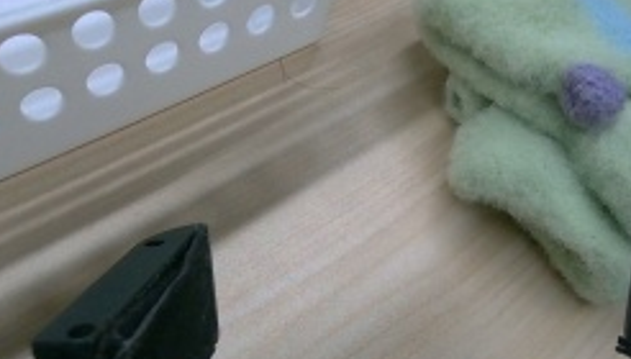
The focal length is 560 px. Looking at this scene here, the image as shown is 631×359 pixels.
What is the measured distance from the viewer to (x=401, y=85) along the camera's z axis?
18.6cm

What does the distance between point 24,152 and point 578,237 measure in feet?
0.448

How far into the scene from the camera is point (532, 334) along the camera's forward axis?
139 millimetres

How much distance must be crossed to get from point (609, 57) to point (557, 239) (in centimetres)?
4.9

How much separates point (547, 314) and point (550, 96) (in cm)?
5.9

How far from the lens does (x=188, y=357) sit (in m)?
0.085

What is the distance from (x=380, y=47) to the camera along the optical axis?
19.5 cm

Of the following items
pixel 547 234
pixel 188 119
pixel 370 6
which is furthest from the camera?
pixel 370 6

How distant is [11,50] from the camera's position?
0.388 feet

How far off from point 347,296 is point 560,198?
0.060m

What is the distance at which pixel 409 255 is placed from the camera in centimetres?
14.9

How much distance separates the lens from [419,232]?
0.503 ft

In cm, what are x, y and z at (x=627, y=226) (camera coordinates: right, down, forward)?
(7.4, 1.1, 12.4)

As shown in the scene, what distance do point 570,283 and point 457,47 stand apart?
2.92 inches

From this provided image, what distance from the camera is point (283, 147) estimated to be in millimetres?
164

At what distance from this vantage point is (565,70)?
13.5 centimetres

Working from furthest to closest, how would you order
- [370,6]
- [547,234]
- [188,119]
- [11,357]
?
[370,6], [188,119], [547,234], [11,357]

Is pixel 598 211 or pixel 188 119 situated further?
pixel 188 119

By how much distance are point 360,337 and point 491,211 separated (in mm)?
57

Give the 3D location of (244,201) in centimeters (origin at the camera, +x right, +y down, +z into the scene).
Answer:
(-1.8, 0.6, 15.2)

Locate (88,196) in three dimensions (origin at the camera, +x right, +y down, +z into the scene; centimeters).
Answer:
(-5.6, 0.4, 14.7)

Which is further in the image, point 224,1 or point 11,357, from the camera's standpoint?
point 224,1
